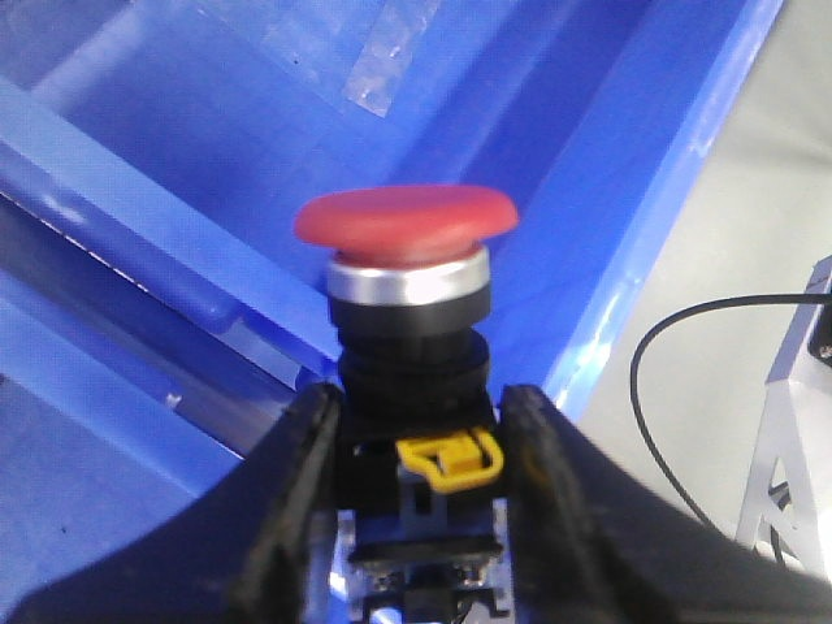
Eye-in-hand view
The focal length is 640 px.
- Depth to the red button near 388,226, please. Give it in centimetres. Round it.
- I'd estimate 11 centimetres.
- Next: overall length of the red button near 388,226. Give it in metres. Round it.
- Roughly 0.04 metres.
